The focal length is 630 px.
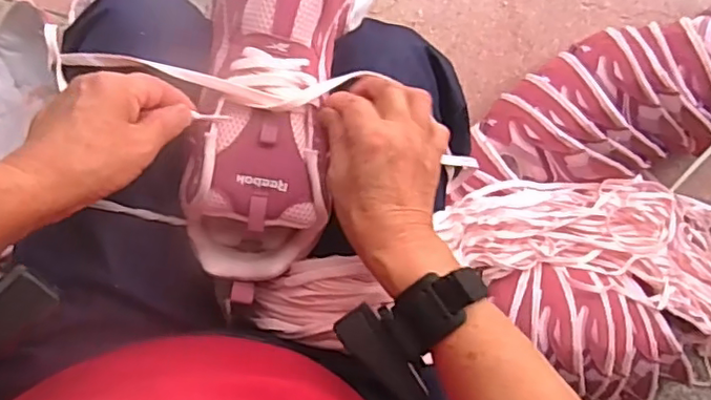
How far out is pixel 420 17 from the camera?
3.178 ft

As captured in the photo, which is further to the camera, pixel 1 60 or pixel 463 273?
pixel 1 60

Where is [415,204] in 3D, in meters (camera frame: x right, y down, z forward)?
(0.038, 0.002, 0.402)

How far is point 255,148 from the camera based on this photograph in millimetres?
421

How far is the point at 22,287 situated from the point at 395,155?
0.724 ft

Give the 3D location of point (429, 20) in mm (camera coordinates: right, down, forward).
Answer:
(113, -279, 971)

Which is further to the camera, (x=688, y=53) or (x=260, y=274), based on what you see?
(x=688, y=53)

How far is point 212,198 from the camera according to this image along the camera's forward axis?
42.0 cm

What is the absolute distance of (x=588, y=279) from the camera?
83.5cm

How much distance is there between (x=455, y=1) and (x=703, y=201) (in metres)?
0.542

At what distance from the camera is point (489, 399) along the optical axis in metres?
0.348

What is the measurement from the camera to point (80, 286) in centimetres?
43.0

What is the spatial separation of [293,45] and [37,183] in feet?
0.639

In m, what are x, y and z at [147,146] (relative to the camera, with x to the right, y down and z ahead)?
(-0.123, -0.032, 0.367)

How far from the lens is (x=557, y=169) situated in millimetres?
880

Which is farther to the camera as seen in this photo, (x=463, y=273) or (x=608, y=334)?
(x=608, y=334)

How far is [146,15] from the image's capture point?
0.438m

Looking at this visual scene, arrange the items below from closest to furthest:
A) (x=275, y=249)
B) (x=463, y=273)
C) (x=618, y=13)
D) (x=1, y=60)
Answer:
(x=463, y=273) < (x=275, y=249) < (x=1, y=60) < (x=618, y=13)

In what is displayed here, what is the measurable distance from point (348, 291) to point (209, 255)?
0.105 m

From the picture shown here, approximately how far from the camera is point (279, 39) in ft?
1.407

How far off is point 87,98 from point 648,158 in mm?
866

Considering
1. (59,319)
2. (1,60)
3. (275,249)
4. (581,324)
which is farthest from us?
(581,324)

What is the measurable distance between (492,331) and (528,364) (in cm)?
2.6
